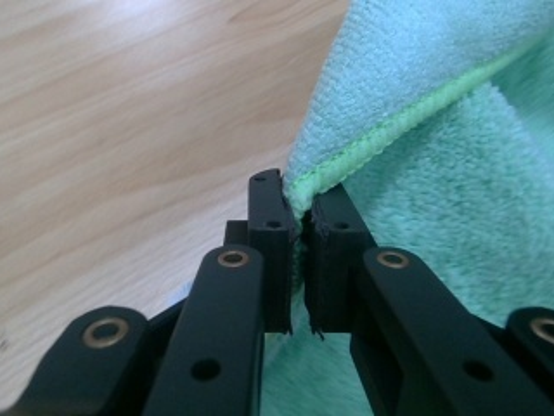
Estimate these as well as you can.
Query: The cloth at [452, 174] is how far from the camera? I need it in millimetres. Leave out the unit.
Result: 131
Query: I'm checking: pixel [193, 130] further than 300 millimeters from the camera? Answer yes or no.
Result: No
Query: What is the distance between the camera and pixel [369, 314]? I need it in millimetres. Leave out the unit.
Result: 77
Query: What's the camera's distance to pixel [418, 96]? I need it in millimetres. Leave out the unit.
Result: 122
Query: Depth check: which is nearer the camera, pixel [437, 233] or pixel [444, 387]?
Result: pixel [444, 387]
Query: Hey, which is nearer the camera, pixel [262, 65] or pixel [416, 45]?
Result: pixel [416, 45]
Query: Pixel [262, 65] and the cloth at [452, 174]: distance? I need it in millimetres. Leave out the unit.
Result: 95
